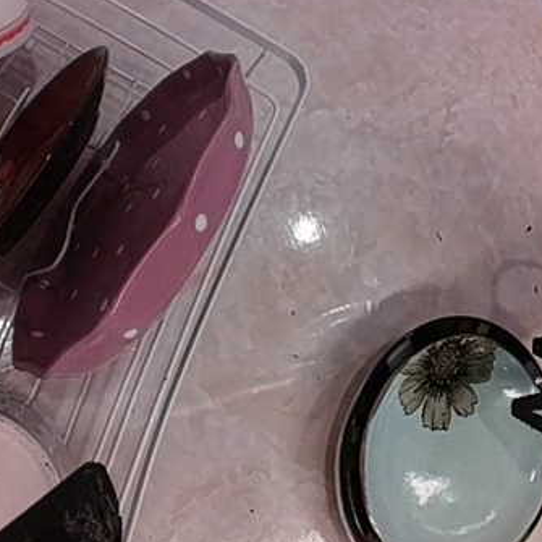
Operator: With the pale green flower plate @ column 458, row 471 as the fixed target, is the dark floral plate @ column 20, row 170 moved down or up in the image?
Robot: Down.
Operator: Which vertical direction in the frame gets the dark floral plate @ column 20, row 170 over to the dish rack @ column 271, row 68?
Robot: Up.
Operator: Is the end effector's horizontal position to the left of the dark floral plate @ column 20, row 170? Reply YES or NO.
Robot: NO.
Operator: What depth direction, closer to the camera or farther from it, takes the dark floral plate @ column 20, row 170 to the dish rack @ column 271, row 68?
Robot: Farther.
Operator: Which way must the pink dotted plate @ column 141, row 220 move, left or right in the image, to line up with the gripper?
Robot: Right.
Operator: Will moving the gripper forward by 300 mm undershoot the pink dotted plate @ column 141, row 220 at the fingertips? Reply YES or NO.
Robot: NO.
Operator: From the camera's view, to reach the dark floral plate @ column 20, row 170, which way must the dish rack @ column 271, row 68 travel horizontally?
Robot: Left.
